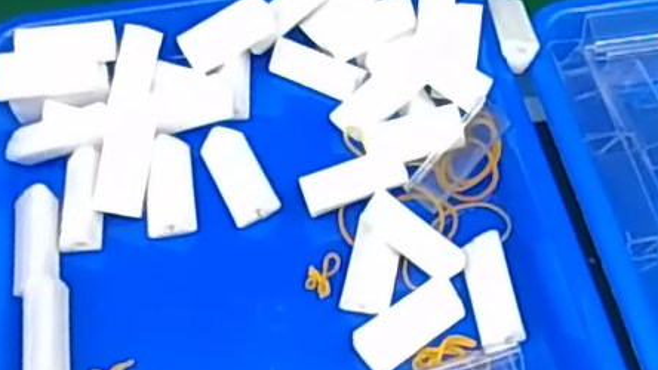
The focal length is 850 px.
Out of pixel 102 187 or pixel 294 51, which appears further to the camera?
pixel 294 51

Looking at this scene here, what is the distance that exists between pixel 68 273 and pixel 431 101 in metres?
0.18

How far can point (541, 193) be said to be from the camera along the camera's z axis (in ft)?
1.18

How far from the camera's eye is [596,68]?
0.40m

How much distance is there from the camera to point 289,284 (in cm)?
36.8

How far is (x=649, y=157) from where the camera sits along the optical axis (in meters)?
0.38

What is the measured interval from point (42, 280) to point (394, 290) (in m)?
0.15

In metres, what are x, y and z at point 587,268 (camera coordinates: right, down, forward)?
(0.104, 0.034, 0.338)

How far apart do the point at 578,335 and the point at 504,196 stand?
7.3 centimetres

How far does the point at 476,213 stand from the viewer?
379 millimetres

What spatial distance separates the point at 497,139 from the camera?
0.38 metres

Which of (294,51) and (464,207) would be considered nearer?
(464,207)

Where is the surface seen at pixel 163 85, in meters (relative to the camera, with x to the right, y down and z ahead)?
(-0.078, -0.048, 0.412)

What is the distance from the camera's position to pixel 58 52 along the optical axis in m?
0.41

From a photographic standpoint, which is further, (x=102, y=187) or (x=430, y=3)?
(x=430, y=3)

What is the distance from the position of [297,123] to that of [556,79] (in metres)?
0.13

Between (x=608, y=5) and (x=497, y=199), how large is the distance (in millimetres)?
120

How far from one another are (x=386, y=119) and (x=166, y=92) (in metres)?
0.10

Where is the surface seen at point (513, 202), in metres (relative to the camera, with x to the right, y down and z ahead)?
(0.081, 0.008, 0.372)

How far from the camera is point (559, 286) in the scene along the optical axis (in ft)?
1.12

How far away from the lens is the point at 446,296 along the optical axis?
351 millimetres
